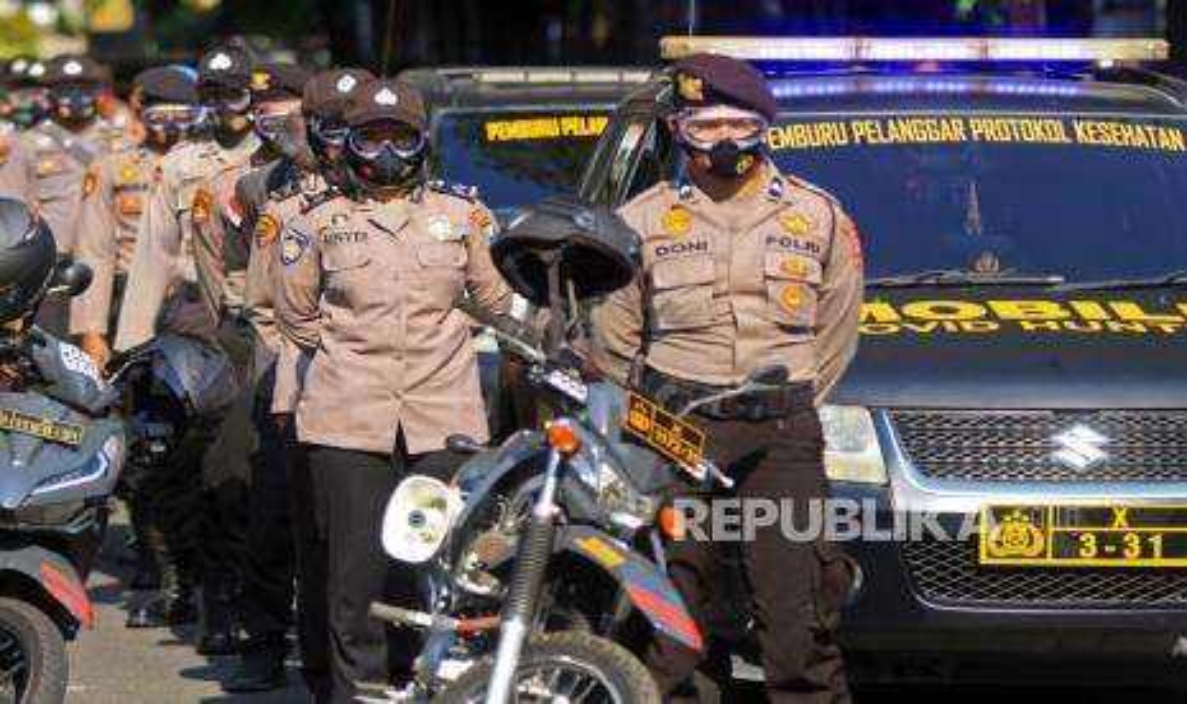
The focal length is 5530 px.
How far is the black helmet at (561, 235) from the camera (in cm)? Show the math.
Endpoints: (491, 251), (640, 251)
Actual size ~ 33.0 cm
Size in the image = 640 - 491 = 149 px
Distance = focal length * actual size / size in the image = 5530 * 33.0 / 149 = 1224.8 cm
